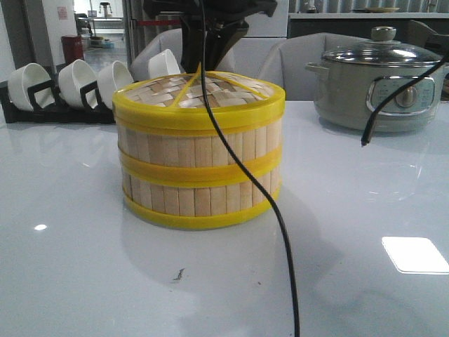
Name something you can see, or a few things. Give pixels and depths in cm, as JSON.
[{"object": "glass pot lid", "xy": [383, 48], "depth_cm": 69.9}, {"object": "black dish rack", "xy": [48, 106], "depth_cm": 84.4}]
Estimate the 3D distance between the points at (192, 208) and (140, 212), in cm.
7.1
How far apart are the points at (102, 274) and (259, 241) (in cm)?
16.8
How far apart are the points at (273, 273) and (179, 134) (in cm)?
16.9
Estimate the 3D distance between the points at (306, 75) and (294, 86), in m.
0.05
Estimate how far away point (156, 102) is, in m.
0.38
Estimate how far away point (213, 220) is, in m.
0.40
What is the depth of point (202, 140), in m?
0.36
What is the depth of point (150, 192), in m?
0.40
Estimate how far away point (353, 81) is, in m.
0.66
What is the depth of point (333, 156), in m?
0.60
